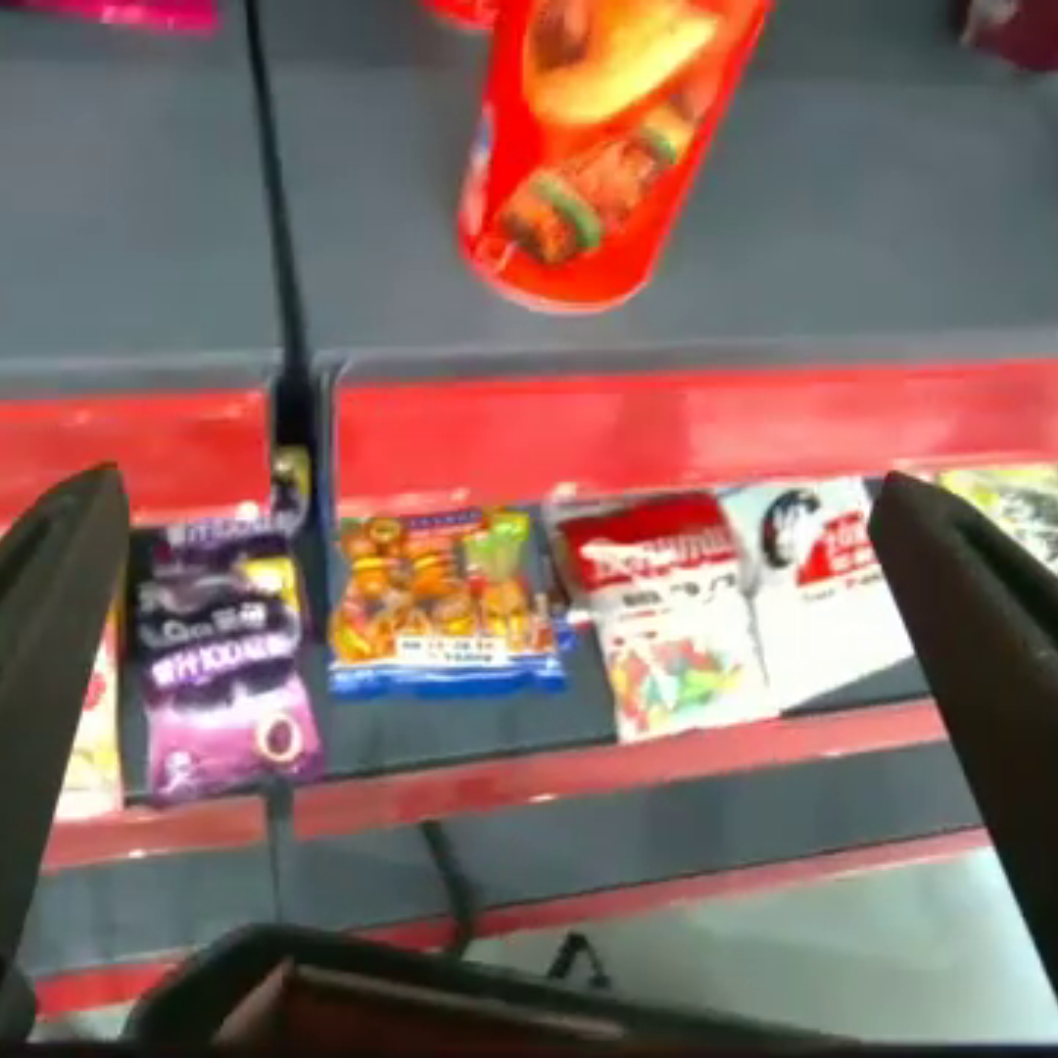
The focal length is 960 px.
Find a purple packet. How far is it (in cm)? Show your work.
Location: (216, 677)
Endpoints: (222, 573), (237, 790)
Size in the image = sqrt((237 - 222)^2 + (790 - 573)^2) = 218 px
Actual size: about 15.1 cm
Distance from the camera = focal length * actual size / size in the image = 960 * 15.1 / 218 = 66.5 cm
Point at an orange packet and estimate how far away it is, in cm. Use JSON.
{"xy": [436, 601], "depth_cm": 66.2}
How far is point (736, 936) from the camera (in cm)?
116.9
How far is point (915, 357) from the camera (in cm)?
29.6
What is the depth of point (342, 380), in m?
0.260
